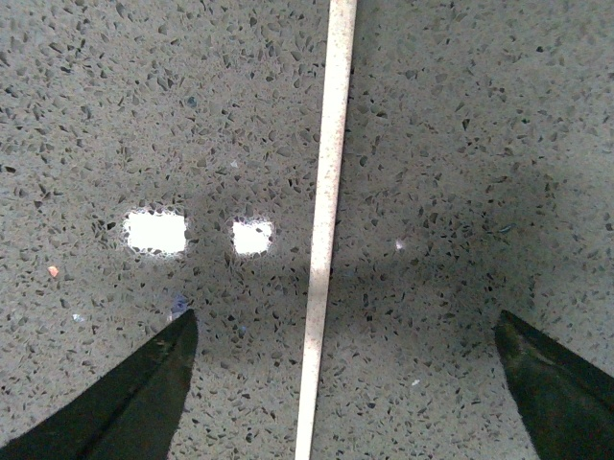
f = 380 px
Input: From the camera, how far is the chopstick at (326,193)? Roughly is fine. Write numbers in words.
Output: twelve centimetres
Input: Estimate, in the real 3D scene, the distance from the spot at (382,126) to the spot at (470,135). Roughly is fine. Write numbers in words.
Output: three centimetres
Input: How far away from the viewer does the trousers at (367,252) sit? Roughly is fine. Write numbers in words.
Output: not in frame
